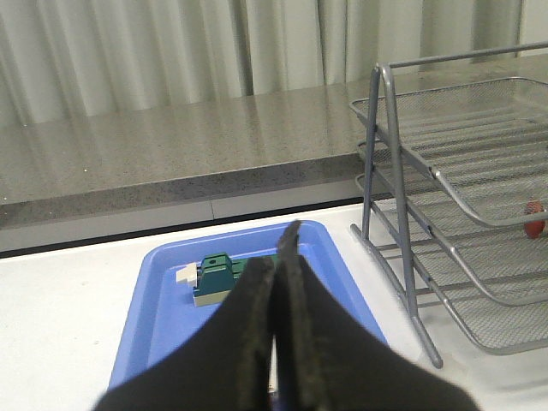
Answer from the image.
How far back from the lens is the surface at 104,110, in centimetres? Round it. 116
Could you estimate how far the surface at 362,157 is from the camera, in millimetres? 624
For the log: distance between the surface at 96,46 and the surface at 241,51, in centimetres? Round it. 38
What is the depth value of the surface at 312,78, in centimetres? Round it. 118
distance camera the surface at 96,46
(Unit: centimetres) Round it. 110
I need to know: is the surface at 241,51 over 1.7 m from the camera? No.
